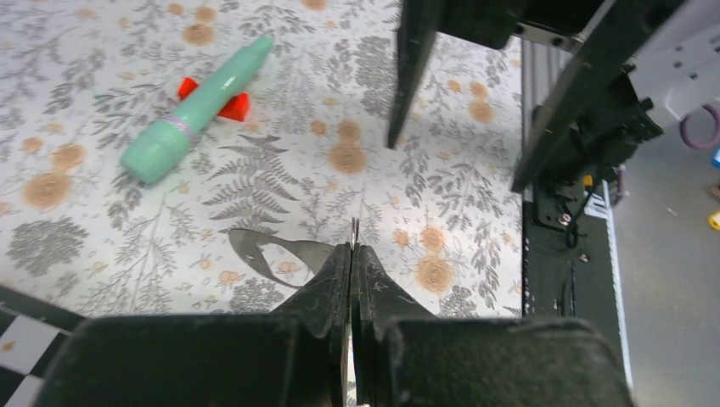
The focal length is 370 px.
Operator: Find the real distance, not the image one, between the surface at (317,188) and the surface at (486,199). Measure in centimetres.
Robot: roughly 21.4 cm
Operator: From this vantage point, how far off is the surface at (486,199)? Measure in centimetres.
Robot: 46.7 cm.
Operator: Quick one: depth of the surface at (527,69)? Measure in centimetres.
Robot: Roughly 58.8 cm from the viewpoint.
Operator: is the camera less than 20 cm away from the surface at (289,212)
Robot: no
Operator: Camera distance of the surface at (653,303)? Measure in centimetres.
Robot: It's about 45.2 cm away.
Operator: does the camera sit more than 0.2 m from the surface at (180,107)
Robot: yes
